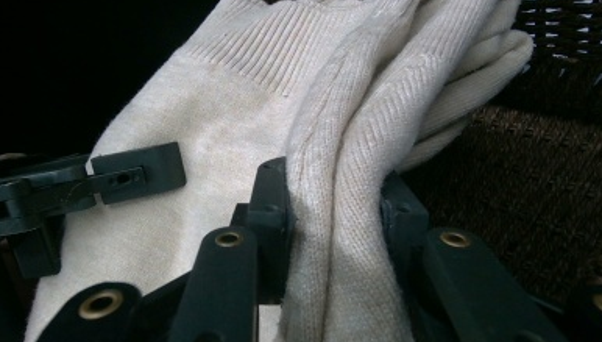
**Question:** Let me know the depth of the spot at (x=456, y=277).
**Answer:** 60 millimeters

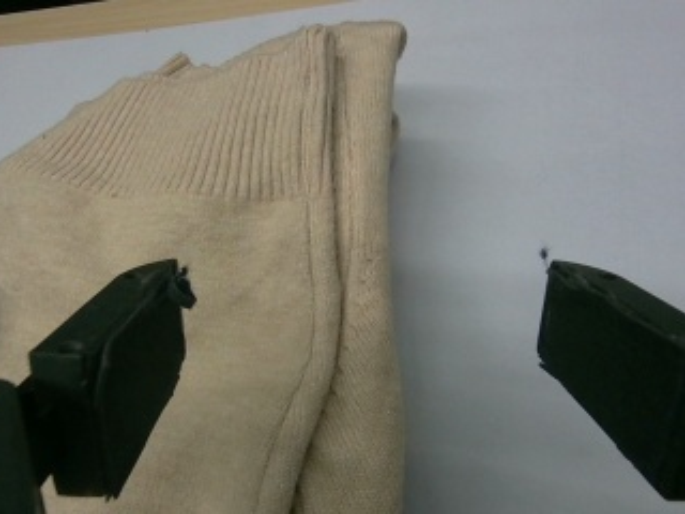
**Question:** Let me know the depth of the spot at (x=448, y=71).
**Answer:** 247 millimeters

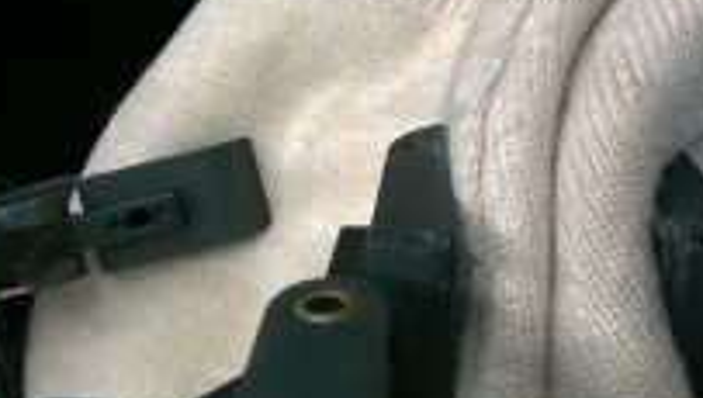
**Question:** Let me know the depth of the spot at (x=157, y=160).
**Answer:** 175 millimeters

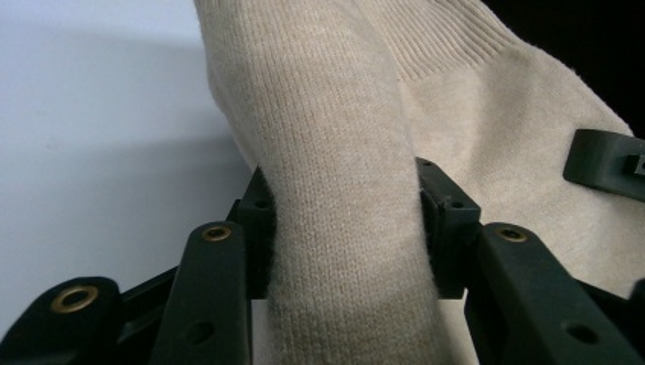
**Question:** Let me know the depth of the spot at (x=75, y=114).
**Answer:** 192 millimeters

